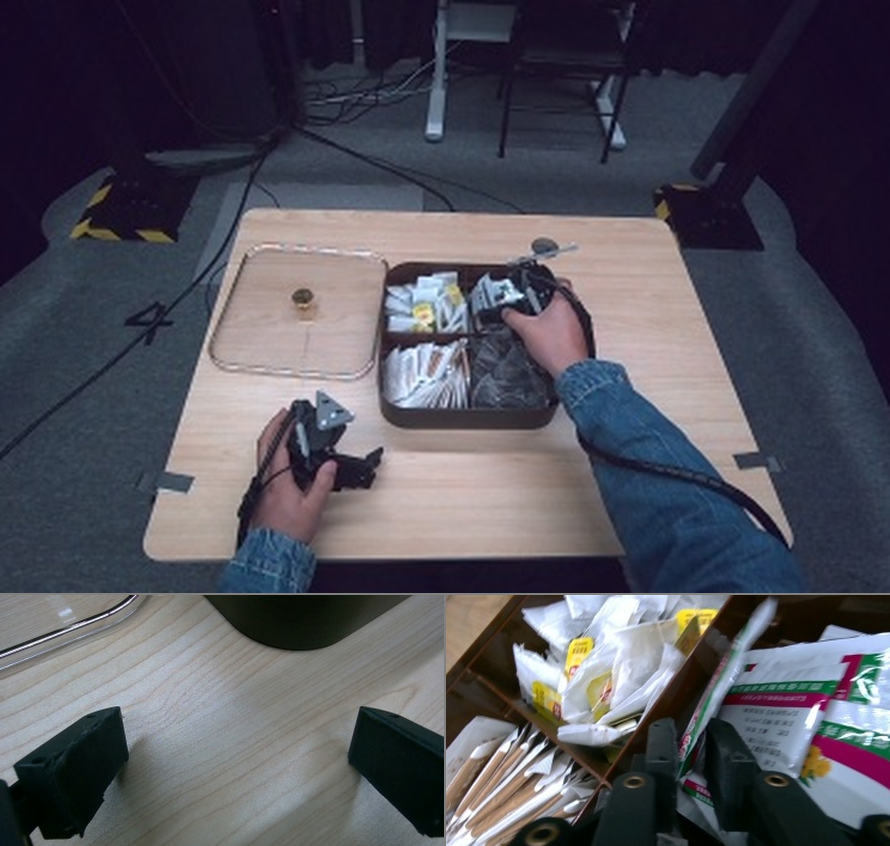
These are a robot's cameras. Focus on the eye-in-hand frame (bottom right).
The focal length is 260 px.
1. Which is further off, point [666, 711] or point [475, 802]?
Point [475, 802], by depth.
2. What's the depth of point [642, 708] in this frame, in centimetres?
About 12.3 centimetres.
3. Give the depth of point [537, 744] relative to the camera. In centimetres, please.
That's 14.8 centimetres.
